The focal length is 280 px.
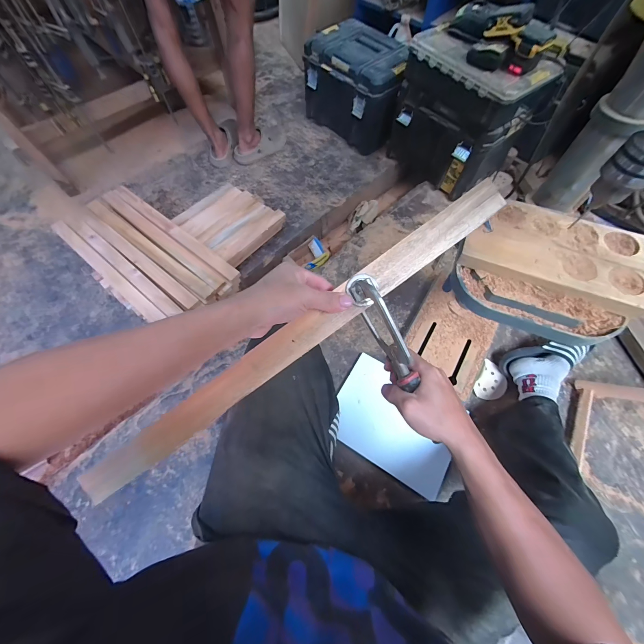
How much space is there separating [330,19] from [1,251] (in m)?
2.008

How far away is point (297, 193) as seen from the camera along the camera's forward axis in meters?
1.249

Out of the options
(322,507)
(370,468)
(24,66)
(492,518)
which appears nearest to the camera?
(492,518)

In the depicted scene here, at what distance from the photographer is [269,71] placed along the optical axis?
174.9cm

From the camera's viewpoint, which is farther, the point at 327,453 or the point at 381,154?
the point at 381,154

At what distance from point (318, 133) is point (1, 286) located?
4.929 feet

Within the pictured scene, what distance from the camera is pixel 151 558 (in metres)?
0.689

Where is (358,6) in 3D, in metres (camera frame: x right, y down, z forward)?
(0.198, -1.695, 1.484)

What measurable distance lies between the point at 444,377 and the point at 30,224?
1736 millimetres

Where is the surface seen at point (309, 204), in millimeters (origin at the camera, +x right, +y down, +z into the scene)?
(-56, -514, 1209)

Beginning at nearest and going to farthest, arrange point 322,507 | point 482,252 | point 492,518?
point 492,518, point 322,507, point 482,252

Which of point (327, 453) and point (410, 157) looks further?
point (410, 157)

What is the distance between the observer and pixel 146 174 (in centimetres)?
132.3

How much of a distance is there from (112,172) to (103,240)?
1.872 feet

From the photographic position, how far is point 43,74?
100.4cm

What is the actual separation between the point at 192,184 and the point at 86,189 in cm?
47.9

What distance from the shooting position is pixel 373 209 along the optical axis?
1.300 metres

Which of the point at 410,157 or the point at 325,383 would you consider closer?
the point at 325,383

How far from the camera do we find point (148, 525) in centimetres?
72.7

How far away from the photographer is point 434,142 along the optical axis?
1137 millimetres

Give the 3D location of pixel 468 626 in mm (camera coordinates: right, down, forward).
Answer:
(211, 437, 395)

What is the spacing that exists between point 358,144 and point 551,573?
5.083 feet

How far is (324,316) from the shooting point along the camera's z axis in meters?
0.322
